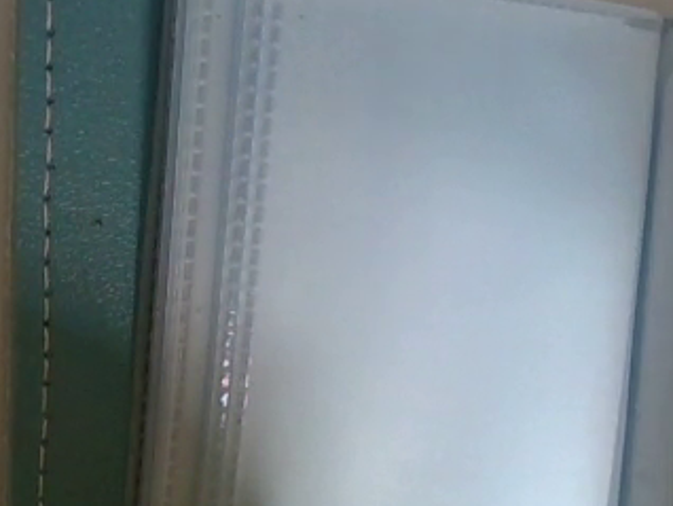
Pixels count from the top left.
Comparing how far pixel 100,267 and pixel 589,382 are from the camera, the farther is pixel 589,382.
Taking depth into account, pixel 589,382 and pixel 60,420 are 2.6 inches apart.
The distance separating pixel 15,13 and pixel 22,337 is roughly 1.2 inches.
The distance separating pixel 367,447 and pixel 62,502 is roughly 1.3 inches.
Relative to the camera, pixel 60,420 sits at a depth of 3.2 inches.
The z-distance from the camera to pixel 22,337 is 3.1 inches.
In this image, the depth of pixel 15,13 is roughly 3.1 inches.
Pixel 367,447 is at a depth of 3.7 inches.
